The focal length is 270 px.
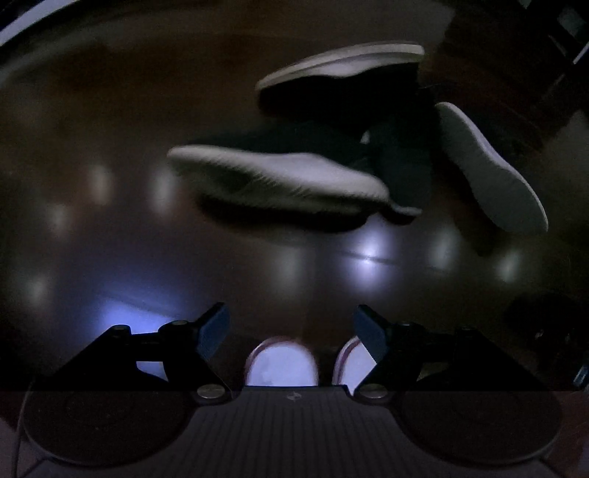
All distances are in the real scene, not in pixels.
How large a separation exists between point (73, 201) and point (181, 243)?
0.229 metres

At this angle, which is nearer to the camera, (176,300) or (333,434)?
(333,434)

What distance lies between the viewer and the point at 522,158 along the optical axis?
45.2 centimetres

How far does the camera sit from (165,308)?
0.319 m

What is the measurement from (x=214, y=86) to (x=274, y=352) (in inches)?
17.44

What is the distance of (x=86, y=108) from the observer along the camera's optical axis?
1.271 feet

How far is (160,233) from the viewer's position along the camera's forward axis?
34.3 centimetres

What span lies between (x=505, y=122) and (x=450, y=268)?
1.523 ft

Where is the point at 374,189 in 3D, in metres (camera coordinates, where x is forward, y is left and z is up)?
(0.302, -0.092, 0.067)

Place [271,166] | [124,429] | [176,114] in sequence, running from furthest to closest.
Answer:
1. [176,114]
2. [271,166]
3. [124,429]

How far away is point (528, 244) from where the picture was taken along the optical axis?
39.7 centimetres

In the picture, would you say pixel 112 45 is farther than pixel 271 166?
Yes

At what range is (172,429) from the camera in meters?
0.047

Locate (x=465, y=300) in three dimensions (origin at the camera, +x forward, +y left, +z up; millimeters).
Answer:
(357, -263, -83)

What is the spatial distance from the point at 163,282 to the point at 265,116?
0.296 metres

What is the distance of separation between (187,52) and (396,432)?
2.140 feet

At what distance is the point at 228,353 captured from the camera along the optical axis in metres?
0.313

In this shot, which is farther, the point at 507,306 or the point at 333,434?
the point at 507,306

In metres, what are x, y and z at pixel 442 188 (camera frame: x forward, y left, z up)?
(0.401, -0.245, 0.097)

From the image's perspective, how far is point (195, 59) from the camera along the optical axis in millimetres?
434

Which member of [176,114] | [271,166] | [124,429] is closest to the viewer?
[124,429]

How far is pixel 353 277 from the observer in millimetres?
352

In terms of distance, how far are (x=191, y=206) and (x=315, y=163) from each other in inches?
7.09
